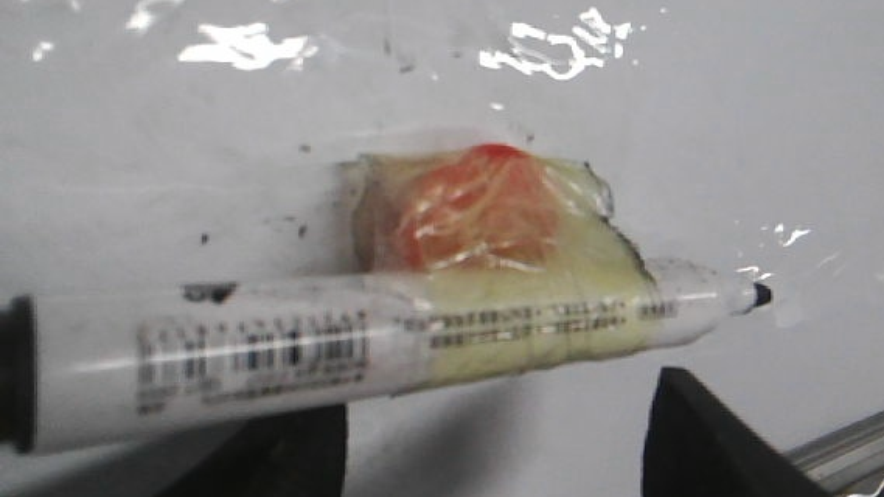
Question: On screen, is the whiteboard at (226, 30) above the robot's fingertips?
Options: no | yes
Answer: yes

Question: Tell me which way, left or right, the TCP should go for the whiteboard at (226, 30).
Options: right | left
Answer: left

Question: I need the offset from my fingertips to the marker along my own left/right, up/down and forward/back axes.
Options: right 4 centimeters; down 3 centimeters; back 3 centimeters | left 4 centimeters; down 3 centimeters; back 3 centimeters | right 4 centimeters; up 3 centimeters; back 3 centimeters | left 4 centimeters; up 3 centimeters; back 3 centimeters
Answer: left 4 centimeters; up 3 centimeters; back 3 centimeters

